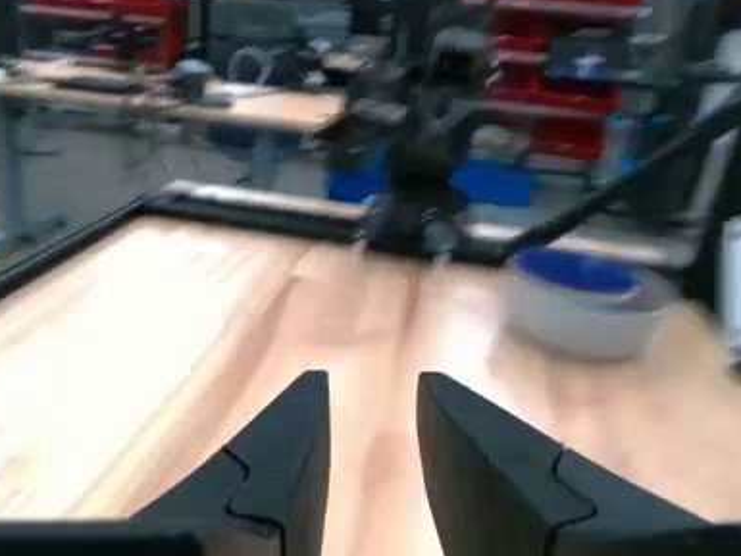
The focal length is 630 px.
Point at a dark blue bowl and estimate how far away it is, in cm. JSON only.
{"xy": [593, 279], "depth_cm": 65.2}
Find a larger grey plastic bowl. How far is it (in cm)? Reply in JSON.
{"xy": [597, 331], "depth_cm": 59.8}
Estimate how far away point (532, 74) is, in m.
4.221
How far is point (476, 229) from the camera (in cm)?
90.1
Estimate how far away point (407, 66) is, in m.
0.633
